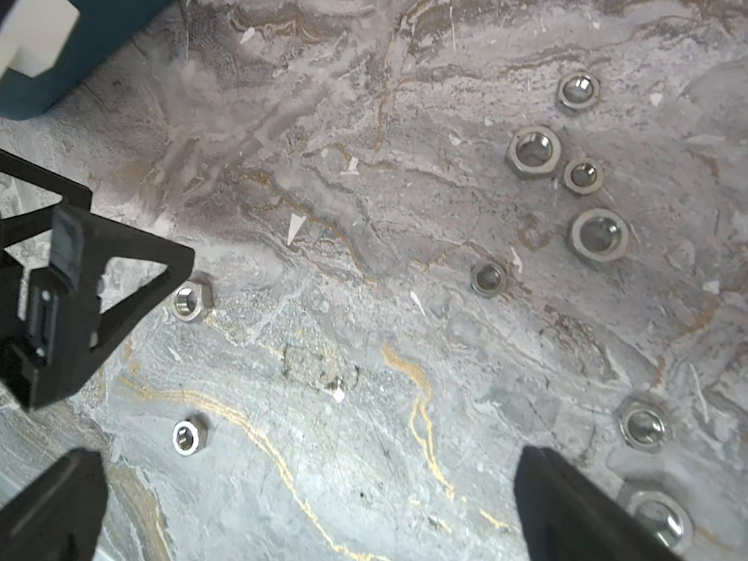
### In the direction the gripper is pointing, how far off is the nut at (535, 145), in cm? Tell me briefly.
About 16.9 cm along the axis.

### Looking at the image, does the nut at (535, 145) sit to the right of the end effector?
yes

### wrist view, how much up or down to line the jaws with the nut at (535, 145), in cm? Tell me briefly.
Nudge it 1.1 cm up.

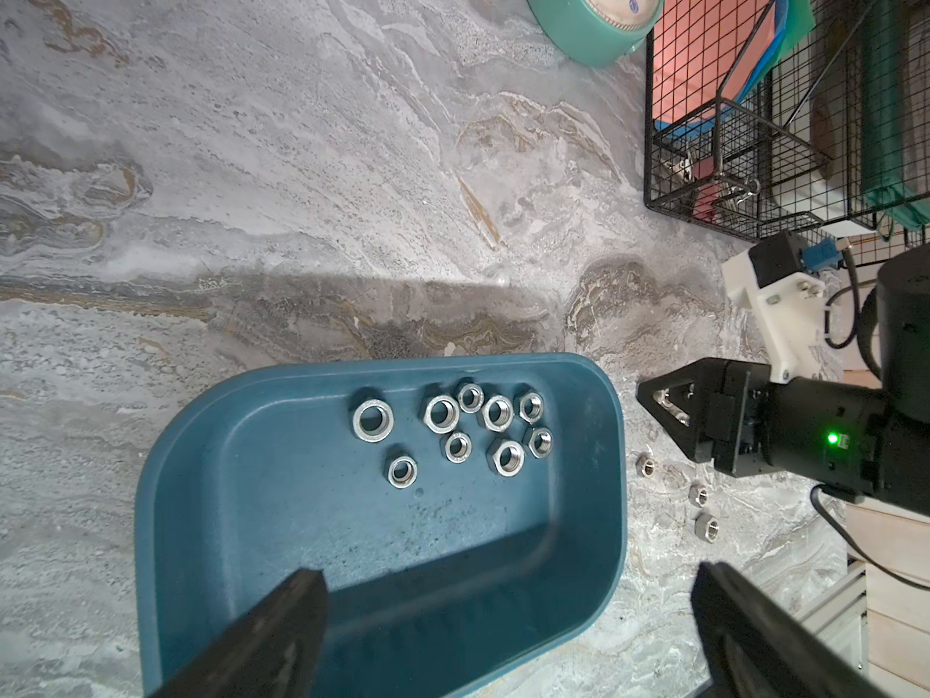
### In the direction the gripper is pointing, how far off is the nut at (507, 454), in cm? Tell me briefly.
About 16.2 cm along the axis.

### Looking at the image, does the teal storage box at (472, 565) sit to the right of the end effector?
no

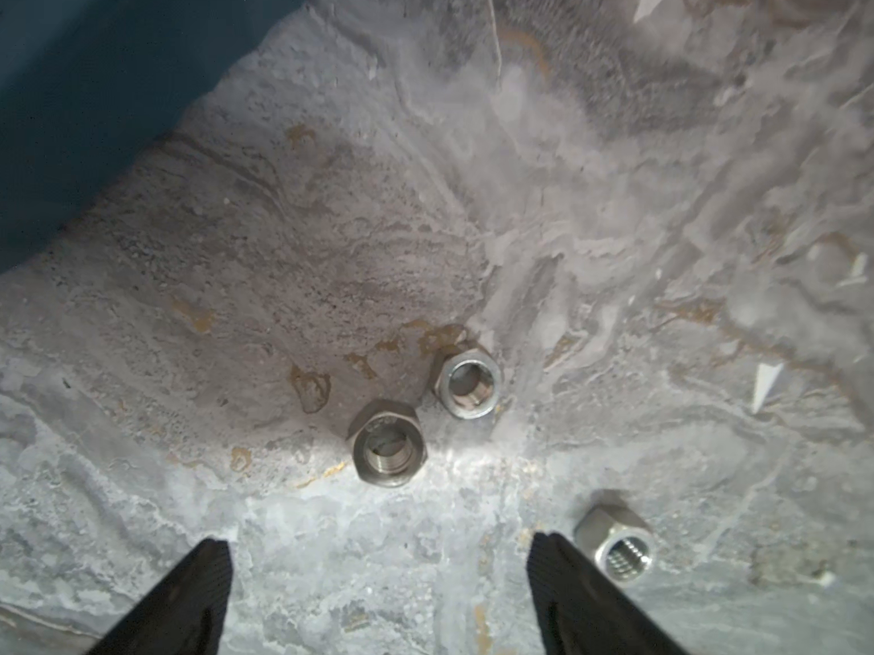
### In the direction the gripper is pointing, how far off is the hex nut at (468, 379), in cm? Tell me briefly.
About 4.5 cm along the axis.

### Looking at the image, does the hex nut at (468, 379) sit to the right of the end effector?
yes

